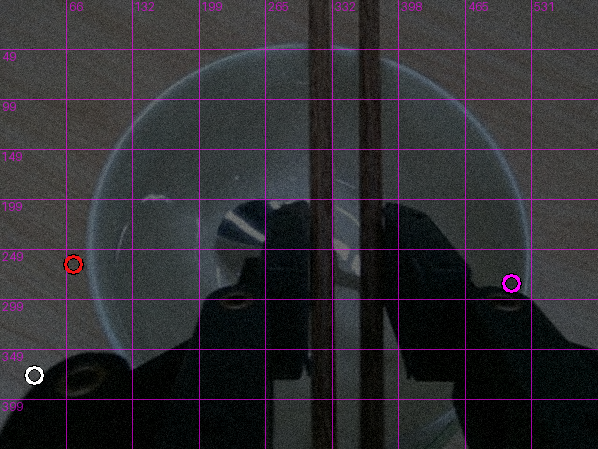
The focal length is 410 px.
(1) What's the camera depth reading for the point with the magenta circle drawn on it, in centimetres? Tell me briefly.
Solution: Roughly 11.1 centimeters.
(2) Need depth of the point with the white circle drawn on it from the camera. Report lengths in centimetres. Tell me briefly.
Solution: The depth is 15.8 centimeters.
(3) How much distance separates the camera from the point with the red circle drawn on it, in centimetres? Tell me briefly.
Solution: 17.5 centimeters from the camera.
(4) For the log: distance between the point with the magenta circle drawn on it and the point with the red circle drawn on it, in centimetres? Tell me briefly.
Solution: About 16.7 centimeters, straight-line.
